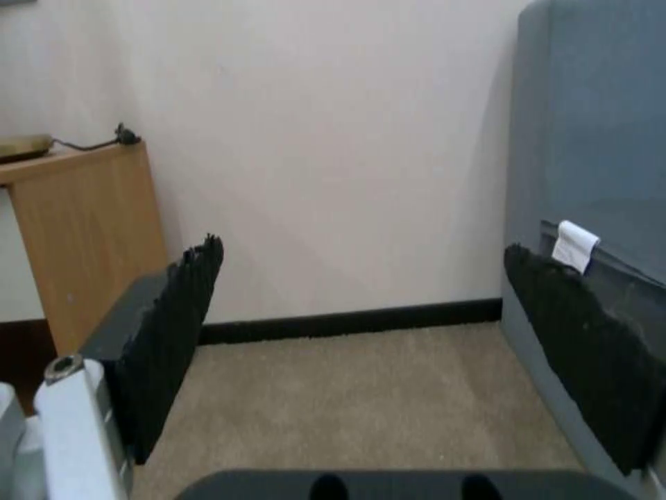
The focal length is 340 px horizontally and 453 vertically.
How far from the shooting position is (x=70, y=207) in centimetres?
53.2

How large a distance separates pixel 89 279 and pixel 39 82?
49.5 cm

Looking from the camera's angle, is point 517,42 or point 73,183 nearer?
point 73,183

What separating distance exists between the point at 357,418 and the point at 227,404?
0.965 ft

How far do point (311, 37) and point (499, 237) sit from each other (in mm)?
592

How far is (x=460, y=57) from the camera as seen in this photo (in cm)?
76.2

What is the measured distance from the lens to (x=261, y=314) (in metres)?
0.93

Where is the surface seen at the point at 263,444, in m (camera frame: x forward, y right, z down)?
(0.660, -0.139, 0.287)

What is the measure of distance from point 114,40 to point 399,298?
0.84m

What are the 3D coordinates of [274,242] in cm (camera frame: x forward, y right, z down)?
(87.8, -15.7, -1.4)

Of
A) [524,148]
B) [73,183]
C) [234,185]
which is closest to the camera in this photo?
[73,183]

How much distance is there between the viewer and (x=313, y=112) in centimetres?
79.9

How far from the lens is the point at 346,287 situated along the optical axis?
906 mm

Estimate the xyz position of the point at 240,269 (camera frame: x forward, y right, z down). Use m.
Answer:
(0.897, -0.251, 0.039)

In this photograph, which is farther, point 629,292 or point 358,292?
point 358,292

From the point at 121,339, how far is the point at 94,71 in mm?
940

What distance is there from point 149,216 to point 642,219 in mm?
919

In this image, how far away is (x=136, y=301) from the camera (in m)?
0.08

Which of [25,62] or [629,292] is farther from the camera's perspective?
[25,62]

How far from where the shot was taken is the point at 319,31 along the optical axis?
2.484ft

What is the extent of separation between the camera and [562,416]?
605 millimetres

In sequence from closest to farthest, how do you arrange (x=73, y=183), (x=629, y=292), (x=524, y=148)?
(x=629, y=292) → (x=73, y=183) → (x=524, y=148)

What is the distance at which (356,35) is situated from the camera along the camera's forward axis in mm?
757
